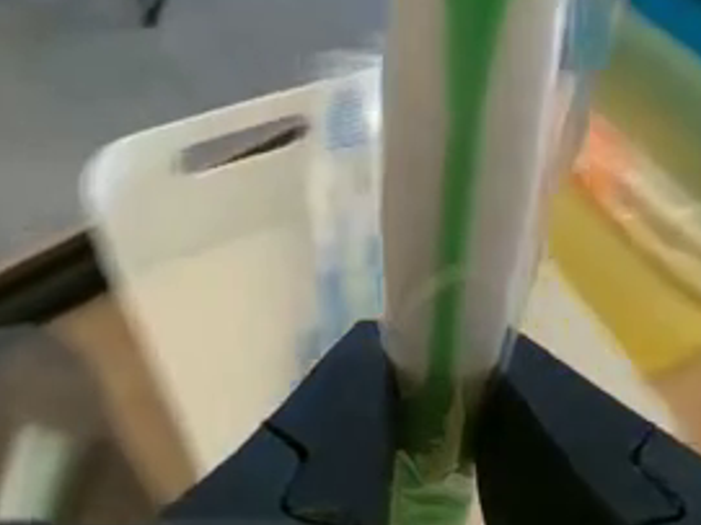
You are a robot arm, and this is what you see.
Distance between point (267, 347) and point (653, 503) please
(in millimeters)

296 mm

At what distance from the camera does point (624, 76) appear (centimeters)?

43.3 cm

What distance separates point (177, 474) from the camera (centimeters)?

31.8 cm

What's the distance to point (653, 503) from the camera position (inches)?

2.5 in

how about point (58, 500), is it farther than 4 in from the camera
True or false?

True

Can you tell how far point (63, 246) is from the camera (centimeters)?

34.7 cm

